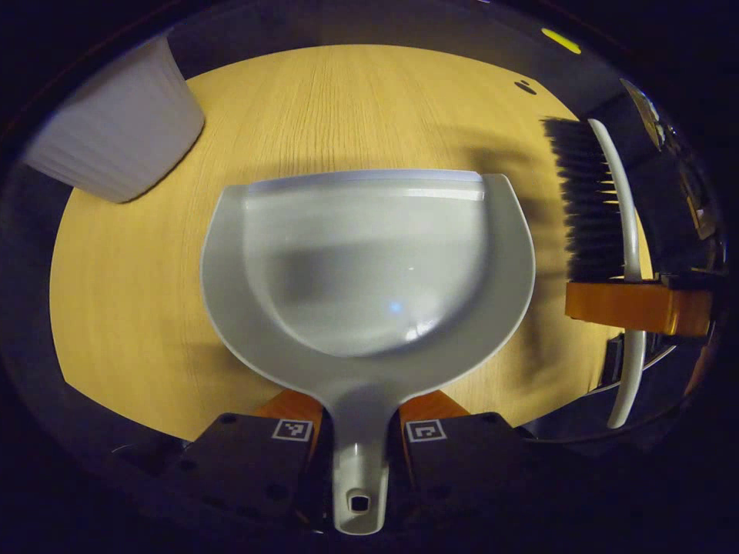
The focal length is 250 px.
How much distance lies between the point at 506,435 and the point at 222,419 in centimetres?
10.5

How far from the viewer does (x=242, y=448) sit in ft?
0.174

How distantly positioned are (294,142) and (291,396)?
0.211 m

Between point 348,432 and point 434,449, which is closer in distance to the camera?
point 434,449

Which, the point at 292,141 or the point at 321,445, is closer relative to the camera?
the point at 321,445

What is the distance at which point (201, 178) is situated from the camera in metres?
0.168

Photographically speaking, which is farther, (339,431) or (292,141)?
(292,141)

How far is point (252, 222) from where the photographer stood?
138 mm

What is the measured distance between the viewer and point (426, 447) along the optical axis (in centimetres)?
6.1

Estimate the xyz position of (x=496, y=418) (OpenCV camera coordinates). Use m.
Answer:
(0.049, 0.061, 0.070)

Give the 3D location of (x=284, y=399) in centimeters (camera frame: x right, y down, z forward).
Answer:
(-4.0, 6.7, 9.9)

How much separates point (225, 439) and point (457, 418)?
86mm

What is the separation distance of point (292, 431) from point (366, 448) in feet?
0.129

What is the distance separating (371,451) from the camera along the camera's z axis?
84 millimetres

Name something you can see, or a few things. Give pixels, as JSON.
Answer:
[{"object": "wooden bench", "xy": [121, 308]}, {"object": "dustpan", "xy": [367, 269]}, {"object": "bin", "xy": [117, 131]}, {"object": "broom", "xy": [598, 200]}]

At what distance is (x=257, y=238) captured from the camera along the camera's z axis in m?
0.139

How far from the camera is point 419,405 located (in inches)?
3.68

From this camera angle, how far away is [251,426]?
0.067 metres
